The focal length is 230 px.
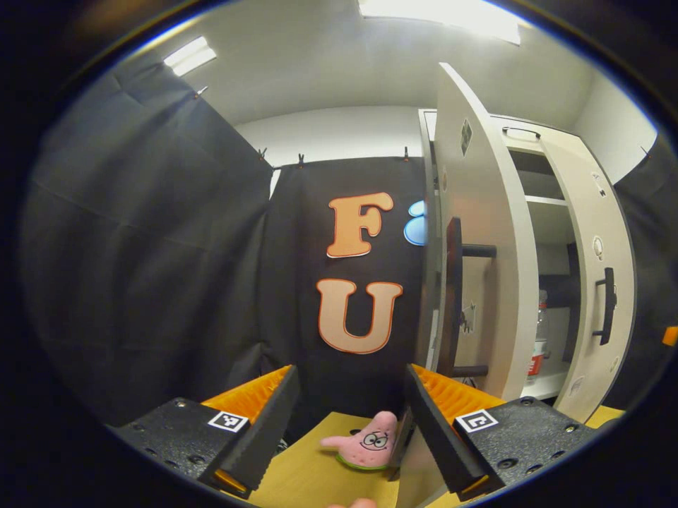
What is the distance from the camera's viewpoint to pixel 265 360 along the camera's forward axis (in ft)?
2.560

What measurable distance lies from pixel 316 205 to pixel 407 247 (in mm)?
436

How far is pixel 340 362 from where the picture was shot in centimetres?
79.7

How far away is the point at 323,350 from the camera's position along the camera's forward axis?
823 mm

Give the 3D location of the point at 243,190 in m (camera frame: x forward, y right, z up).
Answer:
(0.839, -0.396, 0.293)

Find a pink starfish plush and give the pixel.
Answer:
[368, 441]

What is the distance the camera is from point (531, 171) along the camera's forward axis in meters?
0.393

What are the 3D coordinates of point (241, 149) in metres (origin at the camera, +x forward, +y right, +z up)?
(0.812, -0.424, 0.509)

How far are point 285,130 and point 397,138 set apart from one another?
0.882 m

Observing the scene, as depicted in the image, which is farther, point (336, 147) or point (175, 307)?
point (336, 147)

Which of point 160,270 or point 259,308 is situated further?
point 259,308

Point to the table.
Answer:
[305, 473]

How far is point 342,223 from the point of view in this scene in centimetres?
90.6

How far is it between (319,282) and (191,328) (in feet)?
1.689

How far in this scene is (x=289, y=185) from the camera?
1037 millimetres

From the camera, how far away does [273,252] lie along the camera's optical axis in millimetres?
911

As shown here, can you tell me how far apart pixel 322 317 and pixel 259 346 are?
0.952ft

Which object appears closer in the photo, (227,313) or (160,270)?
(160,270)

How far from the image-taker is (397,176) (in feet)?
2.947

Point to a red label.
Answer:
[534, 365]
